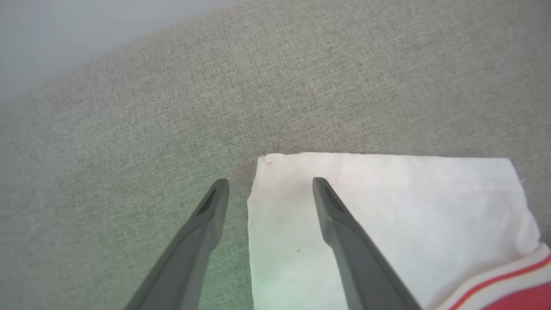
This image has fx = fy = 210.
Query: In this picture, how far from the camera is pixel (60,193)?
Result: Maybe 12.3 cm.
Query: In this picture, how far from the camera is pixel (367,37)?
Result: Maybe 13.1 cm.
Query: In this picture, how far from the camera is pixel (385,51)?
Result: Maybe 12.8 cm.
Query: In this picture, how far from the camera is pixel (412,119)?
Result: Maybe 11.9 cm.
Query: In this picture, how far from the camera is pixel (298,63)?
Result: Maybe 13.0 cm.
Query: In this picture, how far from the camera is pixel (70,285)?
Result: Maybe 11.8 cm.
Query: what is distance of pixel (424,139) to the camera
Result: That's 11.8 cm.
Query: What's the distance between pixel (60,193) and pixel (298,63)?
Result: Close to 16.7 cm.
